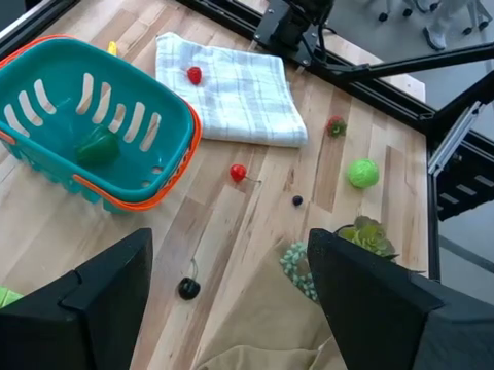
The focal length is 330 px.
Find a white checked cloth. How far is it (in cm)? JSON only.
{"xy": [240, 99], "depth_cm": 56.1}
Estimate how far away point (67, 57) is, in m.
0.42
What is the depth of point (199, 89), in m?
0.55
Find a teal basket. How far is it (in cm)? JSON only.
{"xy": [66, 90], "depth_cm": 44.8}
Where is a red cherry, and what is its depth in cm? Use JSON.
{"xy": [195, 73], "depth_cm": 54.5}
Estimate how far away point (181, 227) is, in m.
0.44
